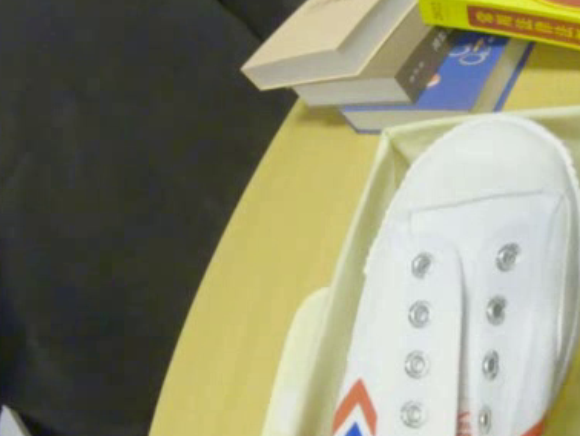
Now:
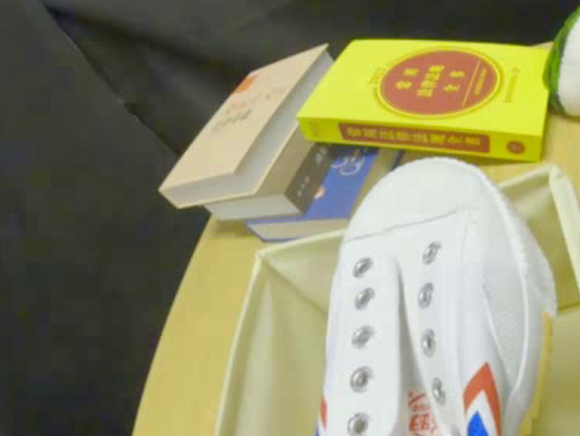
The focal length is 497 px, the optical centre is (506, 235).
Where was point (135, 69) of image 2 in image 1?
out of view
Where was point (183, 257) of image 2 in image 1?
[259, 145]
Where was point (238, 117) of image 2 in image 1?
out of view
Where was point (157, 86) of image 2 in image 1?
out of view
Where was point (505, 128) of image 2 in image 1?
out of view
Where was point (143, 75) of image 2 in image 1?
out of view
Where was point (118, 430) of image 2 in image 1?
[156, 335]
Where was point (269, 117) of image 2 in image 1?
out of view
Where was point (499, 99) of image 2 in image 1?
out of view
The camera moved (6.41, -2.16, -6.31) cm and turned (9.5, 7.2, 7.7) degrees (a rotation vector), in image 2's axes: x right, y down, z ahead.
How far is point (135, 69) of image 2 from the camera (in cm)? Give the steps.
Same point in image 1: out of view, so can't triangulate
Depth ~ 69.6 cm
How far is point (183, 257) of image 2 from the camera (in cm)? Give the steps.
Same point in image 1: (259, 145)
Lens distortion: too large to triangulate
Depth ~ 87.2 cm
